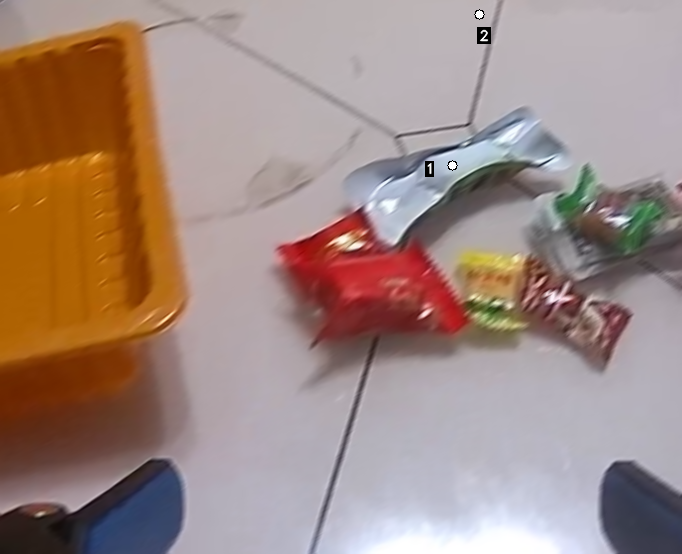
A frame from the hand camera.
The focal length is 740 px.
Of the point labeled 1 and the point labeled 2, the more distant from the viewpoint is the point labeled 2.
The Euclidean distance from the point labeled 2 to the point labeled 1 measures 21.0 cm.
